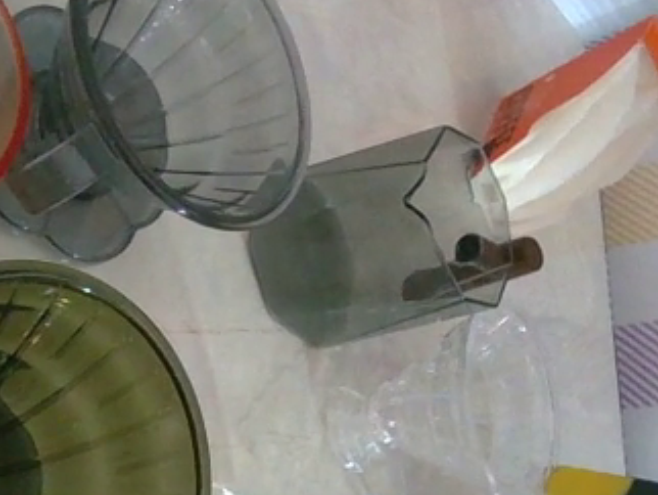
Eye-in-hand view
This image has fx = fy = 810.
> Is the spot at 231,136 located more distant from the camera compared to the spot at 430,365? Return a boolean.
false
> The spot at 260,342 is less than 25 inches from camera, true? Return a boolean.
true
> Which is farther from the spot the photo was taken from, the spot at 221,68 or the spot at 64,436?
the spot at 221,68
